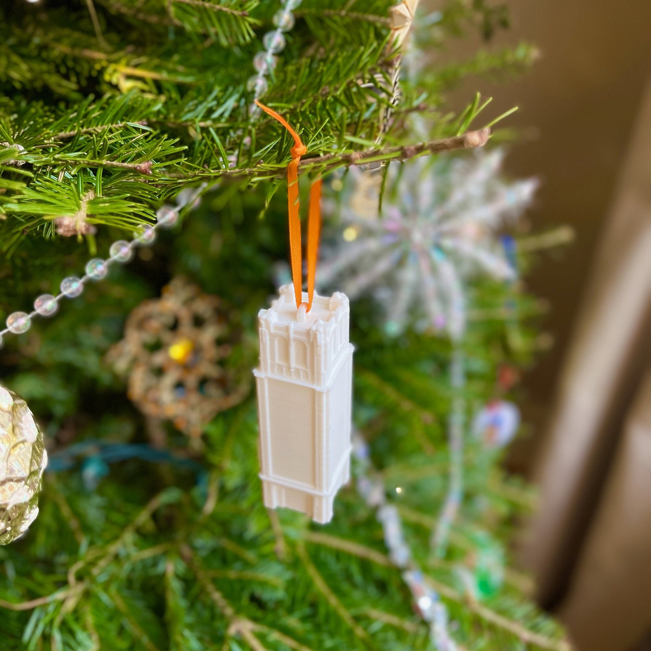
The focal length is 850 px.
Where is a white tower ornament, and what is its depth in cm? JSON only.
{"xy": [304, 402], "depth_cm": 25.0}
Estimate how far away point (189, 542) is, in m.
0.380
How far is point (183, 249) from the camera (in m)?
0.434
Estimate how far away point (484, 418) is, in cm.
51.6
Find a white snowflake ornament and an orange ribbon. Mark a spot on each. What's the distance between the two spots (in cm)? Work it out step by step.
White snowflake ornament: at (428, 238), depth ≈ 42.5 cm
Orange ribbon: at (296, 218), depth ≈ 24.3 cm
Gap in the image plane ≈ 6.1 cm
Depth gap = 42.5 − 24.3 = 18.2 cm
Total distance = √(gap in the image plane² + depth gap²) = √(6.1² + 18.2²) = 19.2 cm
